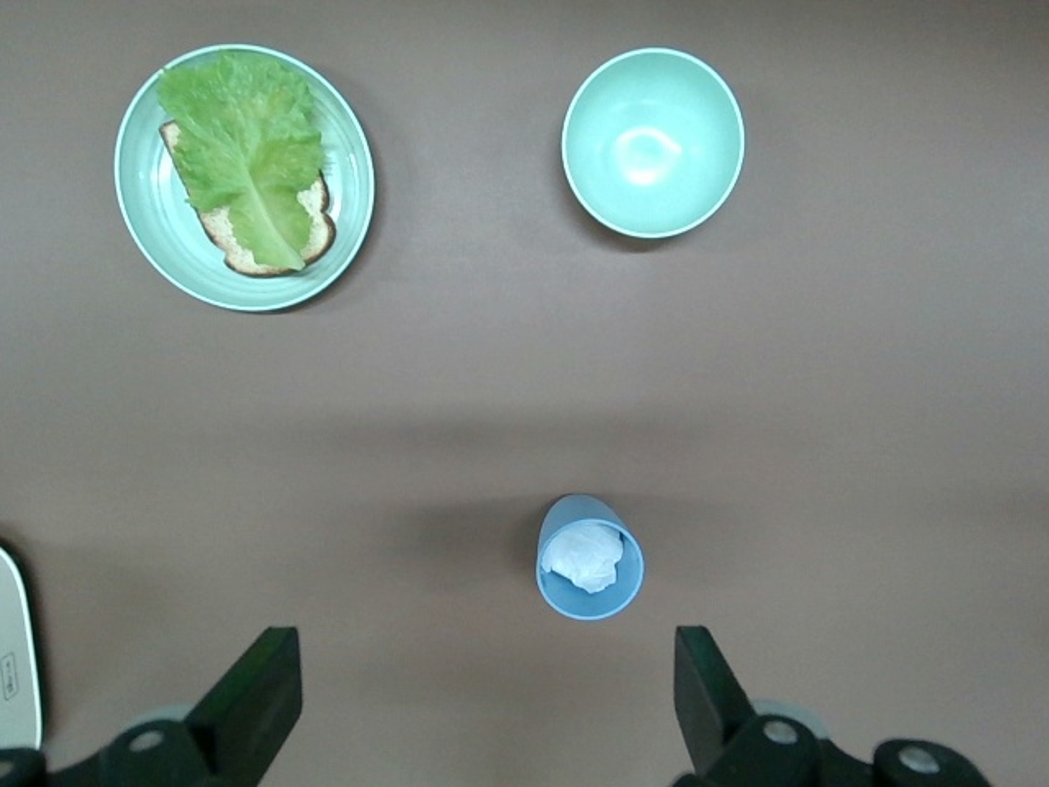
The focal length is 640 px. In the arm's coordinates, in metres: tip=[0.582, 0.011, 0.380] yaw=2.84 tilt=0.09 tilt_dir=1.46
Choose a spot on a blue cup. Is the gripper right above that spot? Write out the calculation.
Blue cup: pixel (577, 509)
Going straight down, the gripper lands at: (509, 391)
Gap right in the image ≈ 0.054 m
Gap up in the image ≈ -0.088 m
Image right, in the arm's axes = (cos(yaw), sin(yaw)) = (cos(2.84), sin(2.84)) = (-0.955, 0.297)
Image up, in the arm's axes = (-sin(yaw), cos(yaw)) = (-0.297, -0.955)
Move = gap right · image right + gap up · image up = 0.054 · (-0.955, 0.297) + (-0.088) · (-0.297, -0.955) = (-0.025, 0.100) m
Target = tip + move = (0.582, 0.011) + (-0.025, 0.100) = (0.557, 0.111) m
Length of the move = √((-0.025)² + 0.100²) = 0.103 m
Lined up (within 0.02 m)? 0.103 ≥ 0.02, so no
